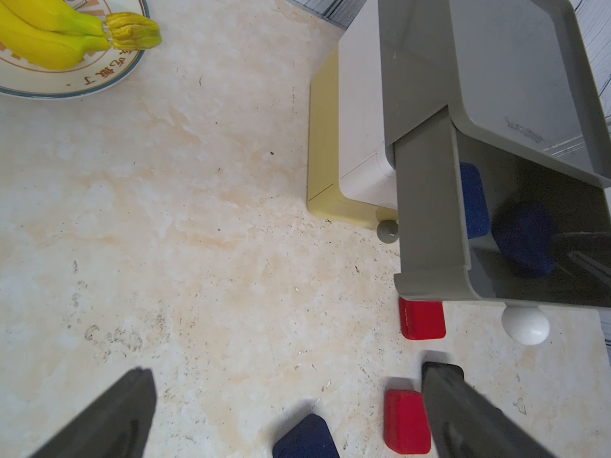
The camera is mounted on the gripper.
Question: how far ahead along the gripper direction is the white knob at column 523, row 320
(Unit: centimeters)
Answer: Around 9.6 cm.

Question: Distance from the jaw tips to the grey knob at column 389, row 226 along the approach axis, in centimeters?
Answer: Around 25.0 cm.

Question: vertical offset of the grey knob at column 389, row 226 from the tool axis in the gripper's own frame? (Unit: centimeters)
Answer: Down 9.0 cm.

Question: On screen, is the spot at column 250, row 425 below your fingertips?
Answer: Yes.

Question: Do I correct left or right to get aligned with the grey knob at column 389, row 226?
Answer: Right.

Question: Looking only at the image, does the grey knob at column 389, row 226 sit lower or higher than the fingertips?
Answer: Higher.

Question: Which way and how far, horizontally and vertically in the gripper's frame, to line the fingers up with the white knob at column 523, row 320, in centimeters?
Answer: Right 17.7 cm and down 7.5 cm.

